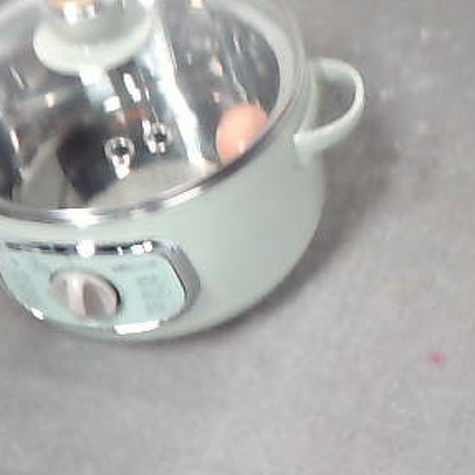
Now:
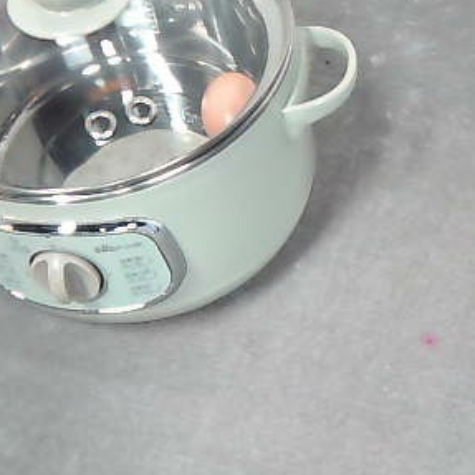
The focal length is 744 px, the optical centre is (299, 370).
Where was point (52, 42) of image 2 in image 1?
[75, 77]
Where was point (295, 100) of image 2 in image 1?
[305, 128]
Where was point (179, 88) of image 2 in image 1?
[195, 120]
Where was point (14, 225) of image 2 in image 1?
[36, 246]
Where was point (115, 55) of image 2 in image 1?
[134, 88]
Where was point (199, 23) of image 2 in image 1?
[214, 59]
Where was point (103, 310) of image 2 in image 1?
[119, 327]
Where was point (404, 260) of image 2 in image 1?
[412, 282]
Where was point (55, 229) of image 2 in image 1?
[75, 248]
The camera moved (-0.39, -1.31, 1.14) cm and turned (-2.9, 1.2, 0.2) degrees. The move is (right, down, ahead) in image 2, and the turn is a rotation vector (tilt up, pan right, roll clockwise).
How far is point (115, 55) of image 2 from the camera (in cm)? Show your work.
Same point in image 1: (134, 88)
Lens distortion: small
Corrected for the turn = (134, 88) rotated by (2.9, -1.2, -0.2) degrees = (113, 43)
Shift in y = 43 - 55 = -12 px
Pixels from centre = 43 - 370 = -327 px
Depth = (focal length * move down - pixels from centre * move ahead) / shift = (744 * (-1.31) - (-327) * 1.14) / (-12) = (-974.64 - (-372.78)) / (-12) = -601.86 / (-12) = 50.2 cm
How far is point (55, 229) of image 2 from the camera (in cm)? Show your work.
Same point in image 1: (75, 248)
Lens distortion: small
Corrected for the turn = (75, 248) rotated by (2.9, -1.2, -0.2) degrees = (55, 209)
Shift in y = 209 - 229 = -20 px
Pixels from centre = 209 - 370 = -161 px
Depth = (focal length * move down - pixels from centre * move ahead) / shift = (744 * (-1.31) - (-161) * 1.14) / (-20) = (-974.64 - (-183.54)) / (-20) = -791.1 / (-20) = 39.6 cm
